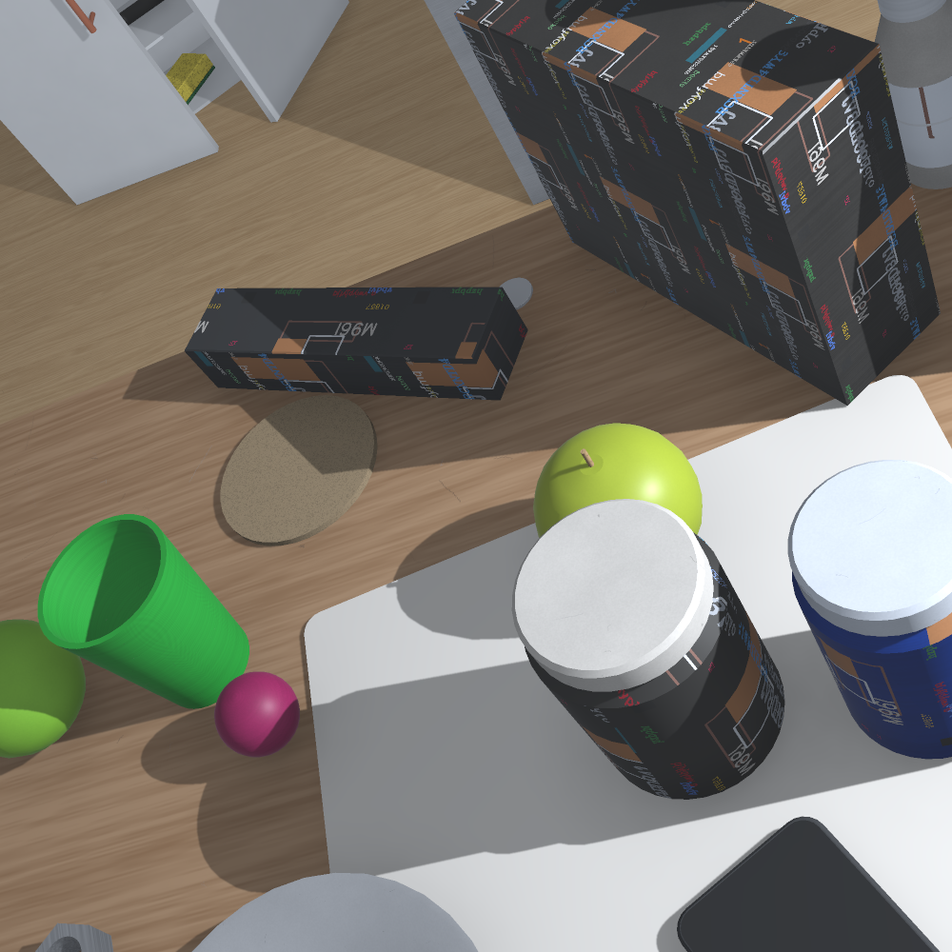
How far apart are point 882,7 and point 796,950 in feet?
1.32

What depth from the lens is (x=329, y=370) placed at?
0.74m

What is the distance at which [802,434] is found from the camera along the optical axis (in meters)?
0.61

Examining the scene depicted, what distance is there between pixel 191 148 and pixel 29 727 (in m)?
1.74

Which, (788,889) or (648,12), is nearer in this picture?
(788,889)

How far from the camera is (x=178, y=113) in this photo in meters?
2.19

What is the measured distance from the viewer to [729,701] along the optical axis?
489 mm

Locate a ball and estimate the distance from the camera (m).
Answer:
[257,714], 0.611 m

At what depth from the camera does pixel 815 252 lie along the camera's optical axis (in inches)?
21.28

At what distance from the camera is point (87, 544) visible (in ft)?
2.12

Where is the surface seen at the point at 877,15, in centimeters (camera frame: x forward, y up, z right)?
(178.5, 61.3, 53.4)

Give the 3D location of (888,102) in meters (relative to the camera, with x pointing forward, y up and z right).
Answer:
(0.520, 0.145, 0.160)

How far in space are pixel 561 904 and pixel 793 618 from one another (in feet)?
0.50

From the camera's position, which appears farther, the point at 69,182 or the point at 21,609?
the point at 69,182

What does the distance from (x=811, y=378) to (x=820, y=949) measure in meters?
0.26

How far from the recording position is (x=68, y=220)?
2336 mm

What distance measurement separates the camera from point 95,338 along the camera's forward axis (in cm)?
210.8

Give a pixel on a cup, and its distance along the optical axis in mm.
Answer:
[164, 632], 616 mm
